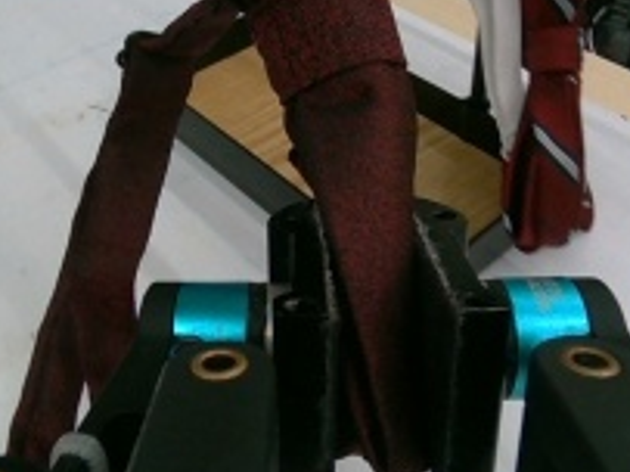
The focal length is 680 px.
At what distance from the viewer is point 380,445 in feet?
0.30

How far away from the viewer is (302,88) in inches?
3.46

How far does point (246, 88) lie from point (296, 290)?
0.956 feet

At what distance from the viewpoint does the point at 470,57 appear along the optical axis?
399 millimetres

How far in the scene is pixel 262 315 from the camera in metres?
0.08

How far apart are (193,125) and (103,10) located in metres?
0.18

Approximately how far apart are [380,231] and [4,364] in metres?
0.22

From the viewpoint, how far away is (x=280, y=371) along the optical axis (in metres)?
0.08

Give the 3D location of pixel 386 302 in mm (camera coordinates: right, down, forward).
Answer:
(9, 9, 90)

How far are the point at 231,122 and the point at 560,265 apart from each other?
0.17 m

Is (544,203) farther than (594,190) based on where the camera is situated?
No

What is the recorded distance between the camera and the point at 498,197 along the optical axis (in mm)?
304

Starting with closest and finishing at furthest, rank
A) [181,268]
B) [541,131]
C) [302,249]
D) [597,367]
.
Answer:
[597,367], [302,249], [541,131], [181,268]

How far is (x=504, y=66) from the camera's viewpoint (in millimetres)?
225

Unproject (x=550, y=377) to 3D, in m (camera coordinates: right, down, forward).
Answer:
(0.023, 0.014, 0.068)

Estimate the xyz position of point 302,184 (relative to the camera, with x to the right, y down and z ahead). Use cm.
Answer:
(-0.6, -2.3, 30.9)

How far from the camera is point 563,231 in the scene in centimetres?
22.0

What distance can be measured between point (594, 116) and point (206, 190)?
20.5 centimetres

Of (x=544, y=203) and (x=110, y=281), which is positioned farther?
(x=544, y=203)

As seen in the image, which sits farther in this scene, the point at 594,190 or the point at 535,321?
the point at 594,190

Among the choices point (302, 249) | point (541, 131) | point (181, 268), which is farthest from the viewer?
point (181, 268)

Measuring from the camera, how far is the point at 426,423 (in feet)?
0.30

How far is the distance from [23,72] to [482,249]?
0.971 feet
